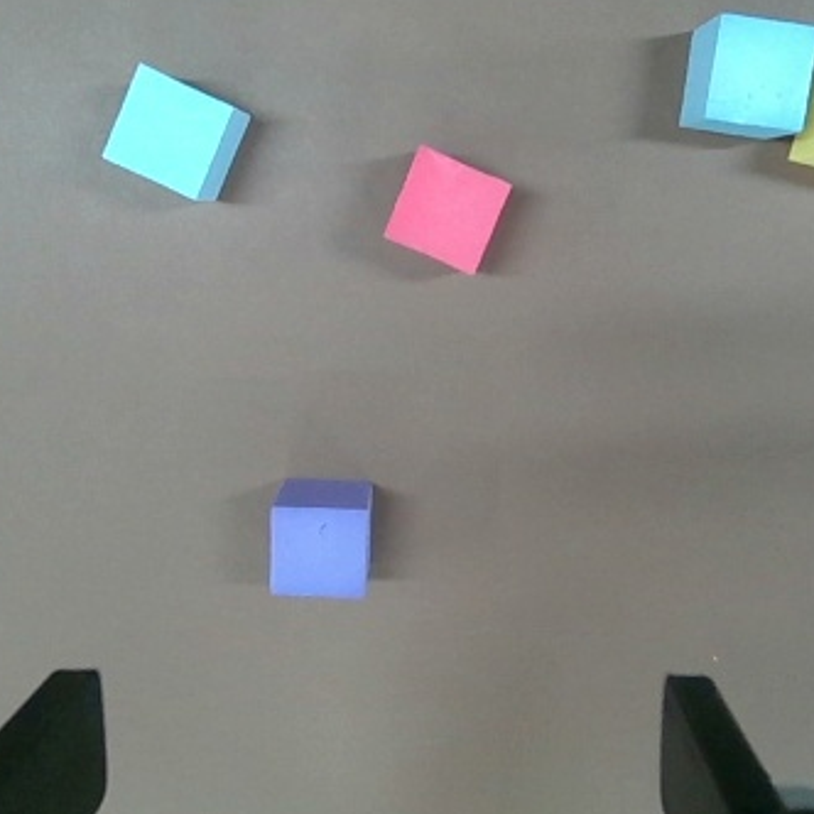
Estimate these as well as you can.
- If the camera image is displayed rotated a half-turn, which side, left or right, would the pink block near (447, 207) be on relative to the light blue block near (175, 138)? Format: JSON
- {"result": "left"}
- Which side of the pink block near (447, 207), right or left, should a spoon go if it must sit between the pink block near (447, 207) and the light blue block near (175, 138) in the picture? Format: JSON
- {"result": "left"}
